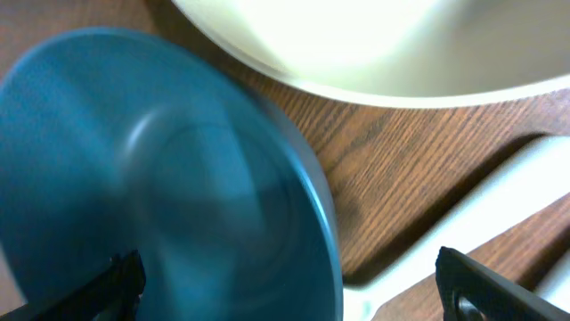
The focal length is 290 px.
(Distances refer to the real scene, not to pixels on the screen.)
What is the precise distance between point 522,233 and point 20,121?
0.725 ft

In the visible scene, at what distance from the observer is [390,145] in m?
0.130

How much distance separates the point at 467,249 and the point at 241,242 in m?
0.114

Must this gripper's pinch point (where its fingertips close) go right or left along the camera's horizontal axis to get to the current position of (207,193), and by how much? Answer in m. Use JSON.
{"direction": "left", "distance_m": 0.044}

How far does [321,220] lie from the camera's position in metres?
0.077

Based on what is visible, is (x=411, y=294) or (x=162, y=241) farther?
(x=162, y=241)

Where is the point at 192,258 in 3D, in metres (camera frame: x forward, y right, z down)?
(0.185, -0.058, 0.063)

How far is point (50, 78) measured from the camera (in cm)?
11.7

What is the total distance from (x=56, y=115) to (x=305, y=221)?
0.130 metres

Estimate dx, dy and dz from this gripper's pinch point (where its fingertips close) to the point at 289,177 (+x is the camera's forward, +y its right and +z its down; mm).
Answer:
(54, 4, -25)

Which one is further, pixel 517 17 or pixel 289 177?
pixel 289 177

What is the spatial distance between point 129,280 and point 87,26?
16.4cm

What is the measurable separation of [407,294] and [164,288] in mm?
143

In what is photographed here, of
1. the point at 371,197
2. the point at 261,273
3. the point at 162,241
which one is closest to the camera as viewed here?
the point at 371,197

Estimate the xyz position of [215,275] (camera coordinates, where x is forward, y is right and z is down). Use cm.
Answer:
(18.1, -4.2, 7.2)

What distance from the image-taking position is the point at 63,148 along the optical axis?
0.146m

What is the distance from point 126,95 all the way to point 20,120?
44 millimetres

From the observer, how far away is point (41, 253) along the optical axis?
0.486ft

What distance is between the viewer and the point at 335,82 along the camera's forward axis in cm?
7.9

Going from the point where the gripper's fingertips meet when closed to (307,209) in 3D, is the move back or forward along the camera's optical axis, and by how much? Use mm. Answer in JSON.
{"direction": "forward", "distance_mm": 52}

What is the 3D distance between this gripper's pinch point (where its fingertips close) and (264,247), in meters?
0.072

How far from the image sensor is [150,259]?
0.608ft

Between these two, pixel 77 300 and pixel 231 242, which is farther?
pixel 231 242

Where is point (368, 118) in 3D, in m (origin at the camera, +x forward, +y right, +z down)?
(0.131, 0.039, -0.019)

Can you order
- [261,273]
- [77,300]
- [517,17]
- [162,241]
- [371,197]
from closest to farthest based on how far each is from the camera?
1. [77,300]
2. [517,17]
3. [371,197]
4. [261,273]
5. [162,241]

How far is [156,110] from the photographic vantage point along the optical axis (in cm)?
15.8

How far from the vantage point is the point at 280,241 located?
16.0 cm
